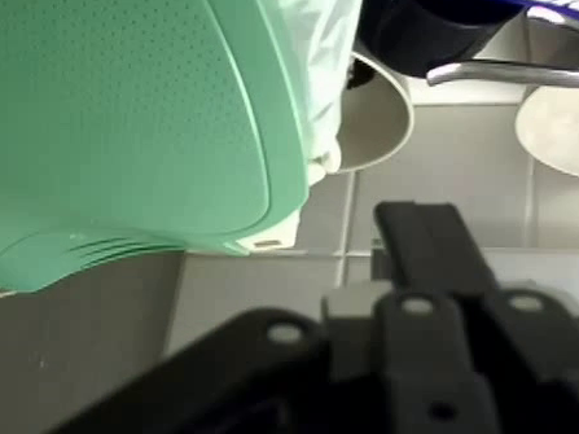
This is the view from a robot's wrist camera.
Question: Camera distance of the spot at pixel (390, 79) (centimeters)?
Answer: About 48.7 cm.

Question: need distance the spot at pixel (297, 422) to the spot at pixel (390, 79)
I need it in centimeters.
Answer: ~38.0 cm

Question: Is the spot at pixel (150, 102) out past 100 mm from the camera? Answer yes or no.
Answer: Yes

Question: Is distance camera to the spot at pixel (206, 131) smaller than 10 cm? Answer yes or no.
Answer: No

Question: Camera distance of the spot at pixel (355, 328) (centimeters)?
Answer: 13.3 cm.

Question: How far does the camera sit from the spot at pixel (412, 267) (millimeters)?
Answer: That's 145 mm.

